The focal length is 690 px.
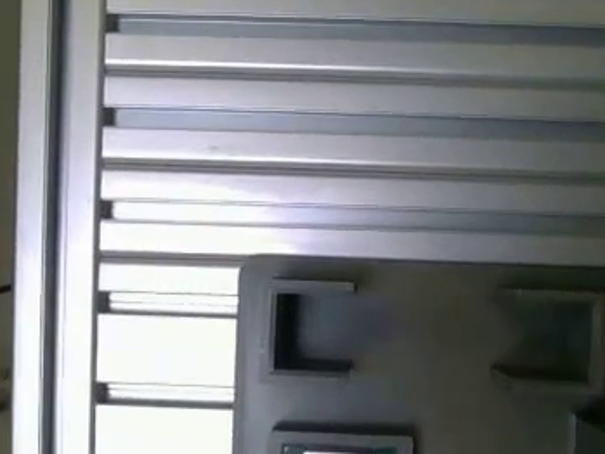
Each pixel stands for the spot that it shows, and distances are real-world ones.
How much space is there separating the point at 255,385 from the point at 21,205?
0.127 meters

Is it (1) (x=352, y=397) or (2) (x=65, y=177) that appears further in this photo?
(2) (x=65, y=177)

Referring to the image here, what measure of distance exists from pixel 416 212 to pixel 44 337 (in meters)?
0.169

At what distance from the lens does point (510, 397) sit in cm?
27.9

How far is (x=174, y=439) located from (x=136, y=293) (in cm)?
6.5

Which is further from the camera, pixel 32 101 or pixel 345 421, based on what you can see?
pixel 32 101

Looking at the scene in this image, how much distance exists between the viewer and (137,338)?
295 mm

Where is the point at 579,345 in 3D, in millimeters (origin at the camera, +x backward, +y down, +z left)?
(-257, 46, -107)

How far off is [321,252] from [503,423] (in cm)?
10.6

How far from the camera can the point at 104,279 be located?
0.298 meters

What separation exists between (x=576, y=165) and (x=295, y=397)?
0.506ft

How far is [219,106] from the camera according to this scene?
0.301 metres

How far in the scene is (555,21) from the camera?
0.296 m

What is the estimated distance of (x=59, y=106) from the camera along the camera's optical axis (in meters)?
0.309

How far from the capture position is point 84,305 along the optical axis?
0.297m

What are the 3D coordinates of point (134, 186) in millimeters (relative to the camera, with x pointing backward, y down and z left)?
(-300, -17, 72)

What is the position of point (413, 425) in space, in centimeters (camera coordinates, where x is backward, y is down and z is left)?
(-28.0, 8.4, -4.7)

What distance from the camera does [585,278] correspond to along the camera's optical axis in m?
0.284

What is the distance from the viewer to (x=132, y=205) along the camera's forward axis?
30.0 centimetres

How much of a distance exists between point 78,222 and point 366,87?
13.6cm

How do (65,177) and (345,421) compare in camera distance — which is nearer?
(345,421)
